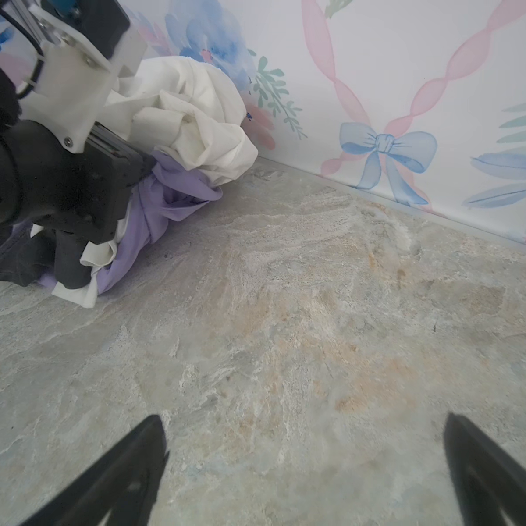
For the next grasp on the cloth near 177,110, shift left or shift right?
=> Left.
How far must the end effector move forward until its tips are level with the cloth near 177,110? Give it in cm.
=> 25.7 cm.
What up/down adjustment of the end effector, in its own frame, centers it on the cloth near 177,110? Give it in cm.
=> Looks like 8.2 cm up.
